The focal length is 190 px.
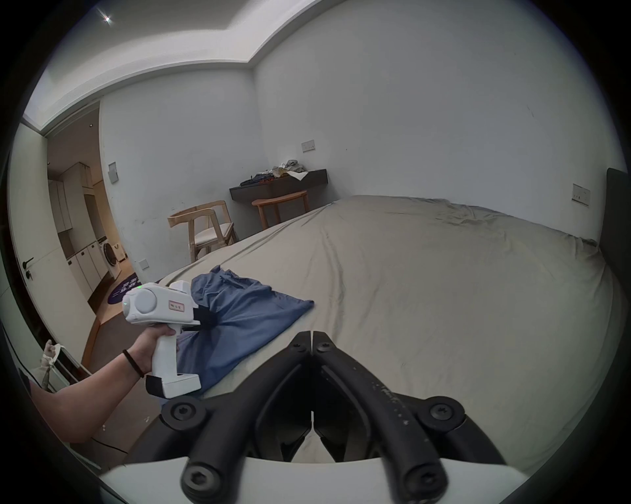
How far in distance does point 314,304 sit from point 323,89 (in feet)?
5.61

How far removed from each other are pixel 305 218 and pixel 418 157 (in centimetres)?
85.3

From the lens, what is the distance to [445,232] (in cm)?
63.4

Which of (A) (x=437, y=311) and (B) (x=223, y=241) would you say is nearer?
(A) (x=437, y=311)

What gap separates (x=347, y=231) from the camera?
2.623 feet

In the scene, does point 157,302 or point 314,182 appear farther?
point 314,182

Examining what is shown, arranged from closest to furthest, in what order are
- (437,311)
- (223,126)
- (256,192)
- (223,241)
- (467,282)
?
(437,311) → (467,282) → (223,241) → (256,192) → (223,126)

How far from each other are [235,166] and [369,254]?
6.472ft

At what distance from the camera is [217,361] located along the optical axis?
11.66 inches

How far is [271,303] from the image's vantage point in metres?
0.45

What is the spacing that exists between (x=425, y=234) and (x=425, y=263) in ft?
0.73

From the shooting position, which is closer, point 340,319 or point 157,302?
point 157,302

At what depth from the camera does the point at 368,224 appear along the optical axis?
0.82 meters

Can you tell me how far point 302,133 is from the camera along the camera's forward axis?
159.4 cm

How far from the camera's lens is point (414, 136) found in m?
0.95

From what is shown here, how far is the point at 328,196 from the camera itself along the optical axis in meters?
1.73

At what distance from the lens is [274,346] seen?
32.9 cm

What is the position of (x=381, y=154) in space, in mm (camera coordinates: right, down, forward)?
(475, -716, 1185)

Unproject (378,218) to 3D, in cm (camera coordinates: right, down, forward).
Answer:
(31.2, -16.8, 88.6)

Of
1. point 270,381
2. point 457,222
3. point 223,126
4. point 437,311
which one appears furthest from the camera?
point 223,126

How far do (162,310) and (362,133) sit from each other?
1.51m

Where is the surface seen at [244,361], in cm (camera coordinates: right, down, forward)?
(-13.6, 20.9, 30.2)

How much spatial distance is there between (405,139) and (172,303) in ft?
4.63
